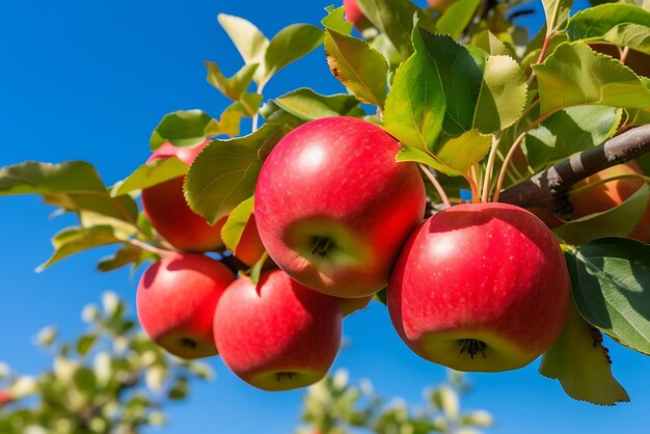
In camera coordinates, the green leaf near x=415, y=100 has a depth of 41.2cm.
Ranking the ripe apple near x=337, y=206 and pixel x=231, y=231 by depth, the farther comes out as pixel x=231, y=231.
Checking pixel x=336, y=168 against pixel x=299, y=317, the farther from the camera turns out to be pixel x=299, y=317.
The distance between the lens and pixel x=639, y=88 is 39.7cm.
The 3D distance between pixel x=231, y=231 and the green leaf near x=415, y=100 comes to 15.1cm.
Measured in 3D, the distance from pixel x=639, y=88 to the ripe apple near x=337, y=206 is 13.5cm.
